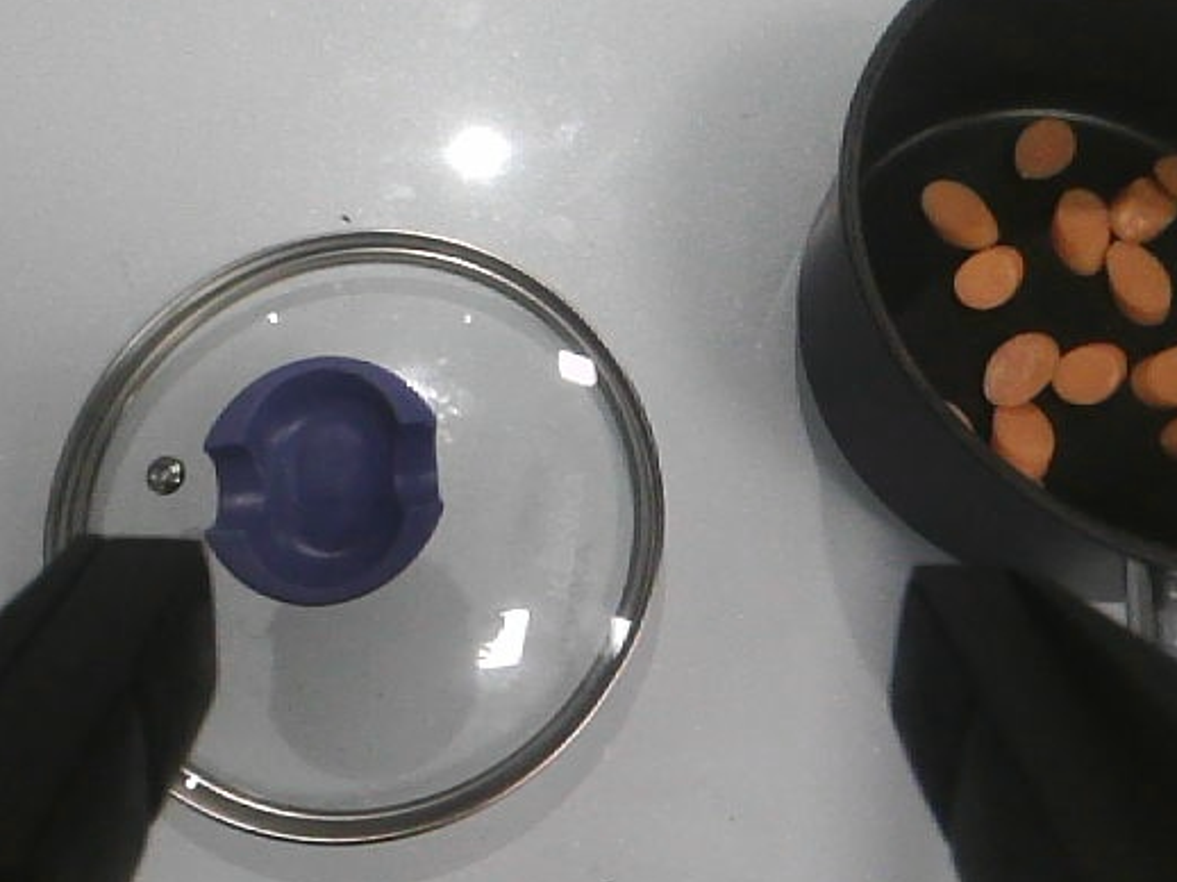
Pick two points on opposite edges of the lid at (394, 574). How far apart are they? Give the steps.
Physical span ≈ 17.3 cm
Edges: (232, 264), (507, 790)
Span in the image = √((507 − 232)² + (790 − 264)²) = 594 px
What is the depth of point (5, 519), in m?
0.323
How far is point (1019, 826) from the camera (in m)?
0.081
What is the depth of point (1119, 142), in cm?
35.5
